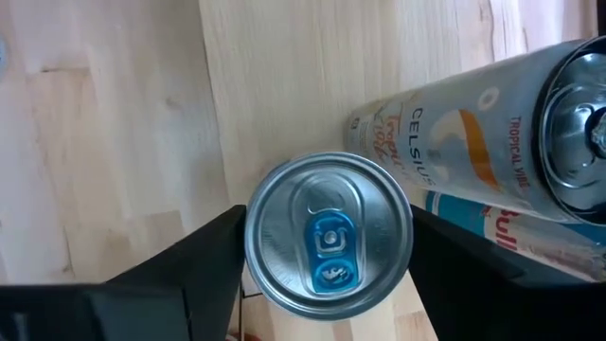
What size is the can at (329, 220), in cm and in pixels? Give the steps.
True size ~ 5.1 cm
Endpoints: (329, 152), (329, 319)
Apparent size = 319 - 152 = 167 px
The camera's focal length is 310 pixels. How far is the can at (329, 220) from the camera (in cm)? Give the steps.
Depth = focal length * true size / apparent size = 310 * 5.1 / 167 = 9.5 cm
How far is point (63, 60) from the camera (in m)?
0.233
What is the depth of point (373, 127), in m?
0.182
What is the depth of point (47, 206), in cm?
23.8
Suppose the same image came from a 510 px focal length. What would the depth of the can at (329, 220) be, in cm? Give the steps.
Depth = focal length * true size / apparent size = 510 * 5.1 / 167 = 15.6 cm
